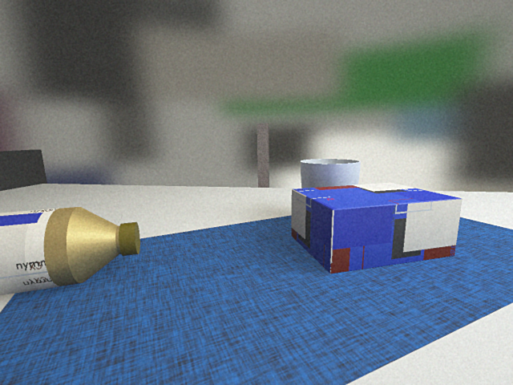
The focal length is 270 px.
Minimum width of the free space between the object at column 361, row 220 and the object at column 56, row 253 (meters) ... 0.17
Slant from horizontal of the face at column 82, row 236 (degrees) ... 64
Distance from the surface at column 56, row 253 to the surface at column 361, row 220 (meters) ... 0.25
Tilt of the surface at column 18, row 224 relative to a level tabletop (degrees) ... 33
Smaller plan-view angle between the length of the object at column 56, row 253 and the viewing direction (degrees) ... 74
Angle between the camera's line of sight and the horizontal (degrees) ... 12
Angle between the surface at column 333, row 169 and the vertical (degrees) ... 1
